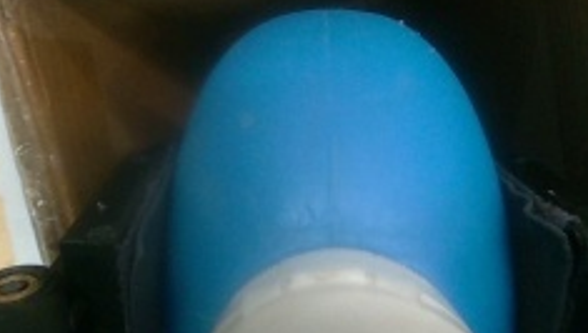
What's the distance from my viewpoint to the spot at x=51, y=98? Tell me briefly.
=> 94 millimeters or so.
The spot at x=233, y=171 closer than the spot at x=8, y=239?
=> yes
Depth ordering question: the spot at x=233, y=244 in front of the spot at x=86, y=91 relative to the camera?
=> yes
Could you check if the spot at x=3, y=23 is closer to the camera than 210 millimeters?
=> yes
